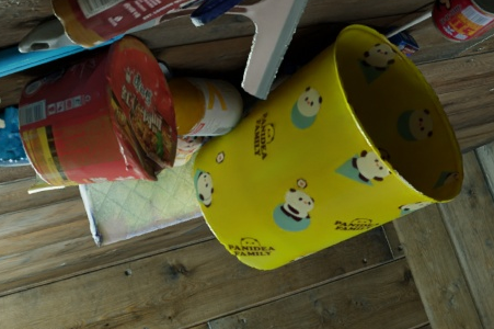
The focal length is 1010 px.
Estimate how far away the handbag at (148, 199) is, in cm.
136.7
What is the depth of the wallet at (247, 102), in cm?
130.9
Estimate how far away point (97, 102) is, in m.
0.89
